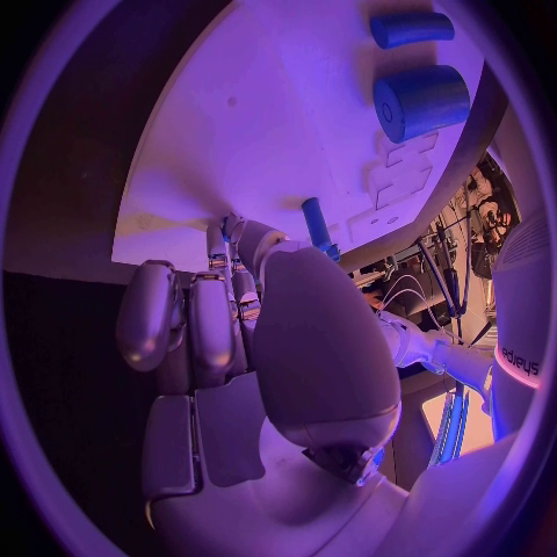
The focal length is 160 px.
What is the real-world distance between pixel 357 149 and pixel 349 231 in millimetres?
146

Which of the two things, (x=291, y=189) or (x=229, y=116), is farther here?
(x=291, y=189)

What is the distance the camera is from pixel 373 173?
0.12m

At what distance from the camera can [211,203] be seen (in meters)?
0.12

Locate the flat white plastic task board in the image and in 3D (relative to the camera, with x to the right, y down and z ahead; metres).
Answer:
(291,128), at (0.011, -0.074, 0.079)

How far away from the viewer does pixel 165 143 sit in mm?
60

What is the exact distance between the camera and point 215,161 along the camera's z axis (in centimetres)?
8.4

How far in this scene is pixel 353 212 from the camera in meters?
0.19

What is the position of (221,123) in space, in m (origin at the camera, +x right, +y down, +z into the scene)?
(-0.029, -0.067, 0.066)

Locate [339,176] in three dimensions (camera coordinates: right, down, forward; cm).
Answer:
(6.0, -7.5, 12.5)

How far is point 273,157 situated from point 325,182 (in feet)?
0.20

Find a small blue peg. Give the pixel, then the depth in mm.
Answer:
(315, 221), 125 mm

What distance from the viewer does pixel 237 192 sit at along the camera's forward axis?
114 mm

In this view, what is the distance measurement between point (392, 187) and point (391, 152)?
0.131 feet

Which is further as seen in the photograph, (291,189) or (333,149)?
(291,189)

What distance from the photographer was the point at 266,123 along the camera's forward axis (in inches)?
2.88

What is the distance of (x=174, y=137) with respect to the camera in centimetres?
6.0

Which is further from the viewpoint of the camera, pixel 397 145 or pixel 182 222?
pixel 182 222

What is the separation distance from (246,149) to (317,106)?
4.8cm
